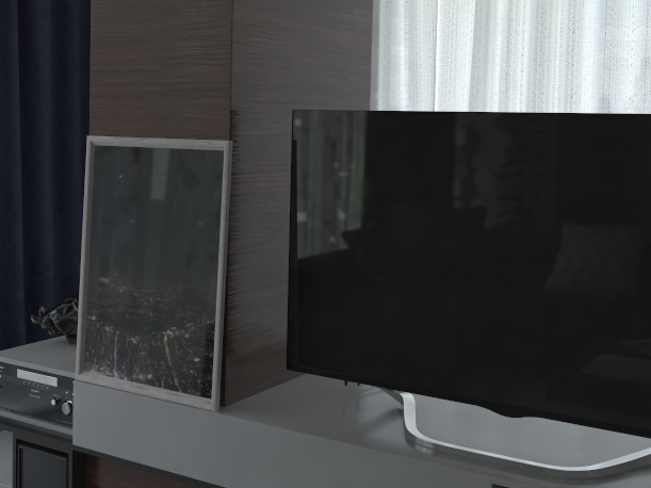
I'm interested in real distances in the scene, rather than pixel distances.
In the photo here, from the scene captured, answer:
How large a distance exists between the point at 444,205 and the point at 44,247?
232 cm

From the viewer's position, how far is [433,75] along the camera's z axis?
12.2 ft

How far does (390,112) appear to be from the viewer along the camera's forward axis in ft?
7.71

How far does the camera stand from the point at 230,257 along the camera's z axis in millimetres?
2466

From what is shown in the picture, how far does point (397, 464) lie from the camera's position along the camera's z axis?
7.23ft

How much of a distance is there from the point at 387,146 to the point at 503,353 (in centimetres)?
57

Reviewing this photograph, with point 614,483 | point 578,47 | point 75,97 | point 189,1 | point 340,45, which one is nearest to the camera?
point 614,483

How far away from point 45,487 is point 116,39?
133cm

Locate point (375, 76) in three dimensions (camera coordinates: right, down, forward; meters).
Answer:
(0.21, -0.70, 3.88)

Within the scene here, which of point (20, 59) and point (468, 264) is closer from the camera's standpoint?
point (468, 264)

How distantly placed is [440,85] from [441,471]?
76.2 inches

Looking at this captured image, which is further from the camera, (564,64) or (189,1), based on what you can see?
(564,64)

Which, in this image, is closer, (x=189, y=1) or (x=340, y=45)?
(x=189, y=1)

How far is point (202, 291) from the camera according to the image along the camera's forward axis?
2472 millimetres

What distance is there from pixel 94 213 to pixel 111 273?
18 centimetres

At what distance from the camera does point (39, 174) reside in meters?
4.00

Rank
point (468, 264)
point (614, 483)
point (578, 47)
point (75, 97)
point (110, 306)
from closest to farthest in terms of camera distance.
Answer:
point (614, 483) < point (468, 264) < point (110, 306) < point (578, 47) < point (75, 97)

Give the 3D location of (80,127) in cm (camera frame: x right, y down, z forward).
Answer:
(-111, -53, 418)

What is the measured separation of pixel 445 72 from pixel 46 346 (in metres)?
1.83

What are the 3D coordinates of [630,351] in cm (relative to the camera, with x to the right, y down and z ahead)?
(66, 23, 212)

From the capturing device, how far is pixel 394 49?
3.80 m

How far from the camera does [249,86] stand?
2473mm

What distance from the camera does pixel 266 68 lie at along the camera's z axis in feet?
8.32
